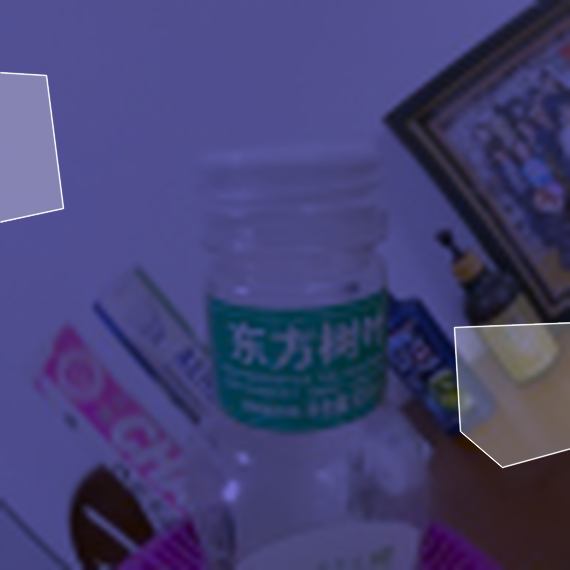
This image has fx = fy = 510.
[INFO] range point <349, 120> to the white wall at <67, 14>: 0.493 meters
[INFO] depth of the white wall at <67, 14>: 0.691 meters
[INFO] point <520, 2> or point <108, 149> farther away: point <108, 149>
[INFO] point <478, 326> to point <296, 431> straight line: 0.486 meters
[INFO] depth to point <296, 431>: 0.093 meters
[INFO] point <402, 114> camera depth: 0.573 meters
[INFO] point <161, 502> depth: 0.421 meters
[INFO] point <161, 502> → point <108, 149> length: 0.542 meters
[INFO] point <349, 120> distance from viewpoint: 0.652 meters
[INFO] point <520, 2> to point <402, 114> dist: 0.239 meters
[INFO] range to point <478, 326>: 0.532 meters
